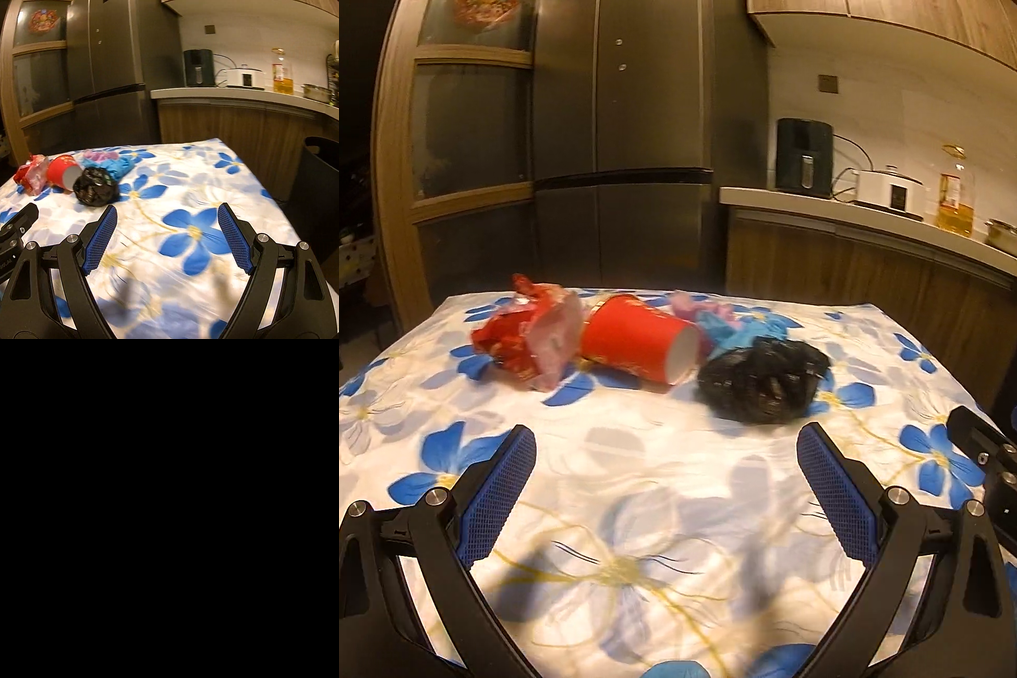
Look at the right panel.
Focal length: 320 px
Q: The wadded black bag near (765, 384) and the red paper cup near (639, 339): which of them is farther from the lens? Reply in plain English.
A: The red paper cup lies farther out.
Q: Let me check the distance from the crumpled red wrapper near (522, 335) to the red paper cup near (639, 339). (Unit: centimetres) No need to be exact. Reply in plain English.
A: I get 9 cm.
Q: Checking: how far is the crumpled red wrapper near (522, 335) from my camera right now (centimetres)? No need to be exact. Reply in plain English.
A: About 23 cm from the camera.
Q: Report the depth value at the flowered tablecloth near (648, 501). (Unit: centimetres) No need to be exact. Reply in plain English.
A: That's 17 cm.
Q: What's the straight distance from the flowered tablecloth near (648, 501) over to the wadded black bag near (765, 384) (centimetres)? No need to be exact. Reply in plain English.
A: Around 11 cm, point to point.
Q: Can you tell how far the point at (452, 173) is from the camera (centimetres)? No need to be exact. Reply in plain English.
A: I'd estimate 83 cm.
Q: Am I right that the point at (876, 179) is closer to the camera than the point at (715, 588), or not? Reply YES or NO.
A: NO
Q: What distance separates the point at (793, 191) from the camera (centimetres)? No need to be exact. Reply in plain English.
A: I'd say 103 cm.
